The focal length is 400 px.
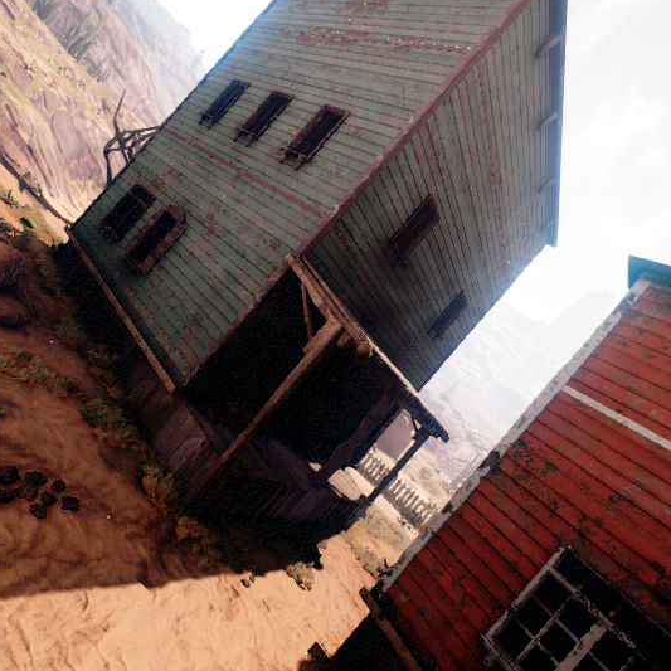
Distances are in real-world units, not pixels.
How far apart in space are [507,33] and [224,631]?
1044 centimetres

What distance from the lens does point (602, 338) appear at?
5.79 m

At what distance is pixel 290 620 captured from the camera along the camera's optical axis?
546 centimetres

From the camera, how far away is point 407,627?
522cm

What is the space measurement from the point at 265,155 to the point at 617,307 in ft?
24.1

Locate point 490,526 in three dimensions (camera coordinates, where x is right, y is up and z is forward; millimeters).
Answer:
(2059, -2552, 5325)

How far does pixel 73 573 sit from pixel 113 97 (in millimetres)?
62461

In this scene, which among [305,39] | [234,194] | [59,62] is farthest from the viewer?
[59,62]

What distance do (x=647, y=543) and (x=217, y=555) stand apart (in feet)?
17.0

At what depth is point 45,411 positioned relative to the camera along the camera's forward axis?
5.55 metres

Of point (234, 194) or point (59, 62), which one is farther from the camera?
point (59, 62)

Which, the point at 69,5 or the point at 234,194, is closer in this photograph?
the point at 234,194

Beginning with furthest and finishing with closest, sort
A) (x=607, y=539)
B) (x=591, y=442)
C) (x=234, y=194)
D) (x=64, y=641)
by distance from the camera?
(x=234, y=194) > (x=591, y=442) > (x=607, y=539) > (x=64, y=641)

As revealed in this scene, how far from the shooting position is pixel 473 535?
5.37m

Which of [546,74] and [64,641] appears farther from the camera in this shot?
[546,74]

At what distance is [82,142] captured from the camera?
2672cm

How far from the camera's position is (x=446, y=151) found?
27.0 feet

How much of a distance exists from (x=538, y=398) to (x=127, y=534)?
5.67 meters

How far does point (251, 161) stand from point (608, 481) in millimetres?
8759

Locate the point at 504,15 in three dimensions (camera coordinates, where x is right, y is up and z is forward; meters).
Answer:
(3.02, 5.73, 7.47)

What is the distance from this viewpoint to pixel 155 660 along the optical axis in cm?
355

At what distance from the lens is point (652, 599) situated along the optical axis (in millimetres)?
4199

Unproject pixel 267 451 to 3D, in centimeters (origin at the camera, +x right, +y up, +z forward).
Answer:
(-134, -229, 785)
